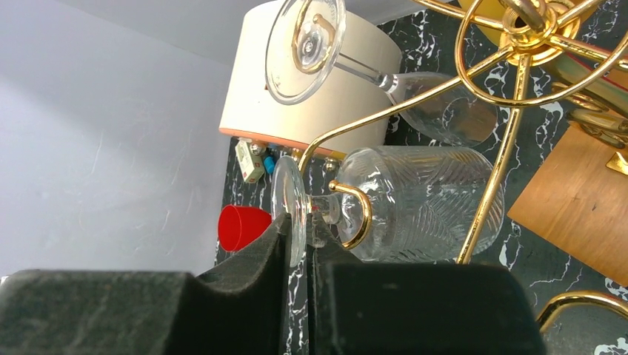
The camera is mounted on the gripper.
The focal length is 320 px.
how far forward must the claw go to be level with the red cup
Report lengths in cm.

22.0

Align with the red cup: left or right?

left

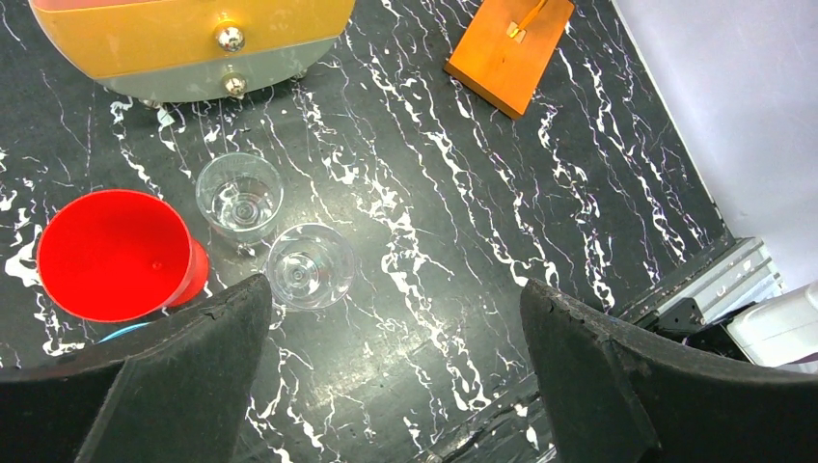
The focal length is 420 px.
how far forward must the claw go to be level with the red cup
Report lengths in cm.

11.0

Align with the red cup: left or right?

left

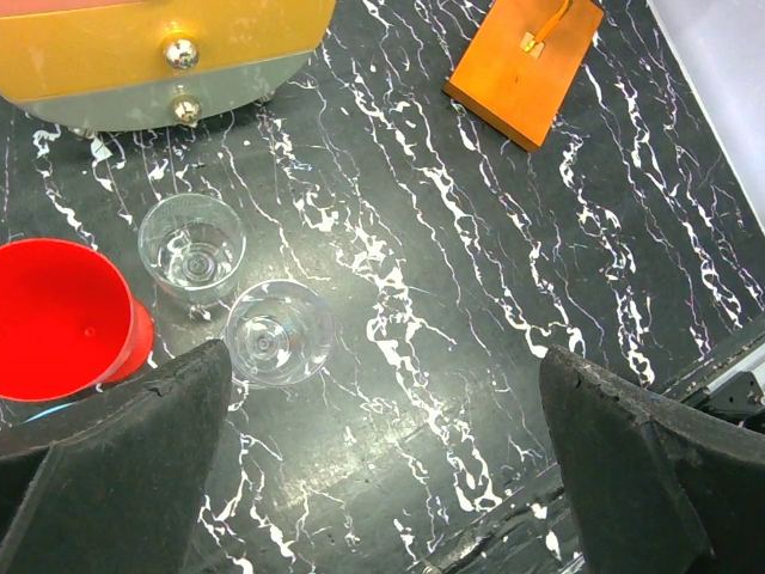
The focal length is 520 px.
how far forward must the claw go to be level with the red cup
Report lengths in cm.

11.4

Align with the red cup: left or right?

left

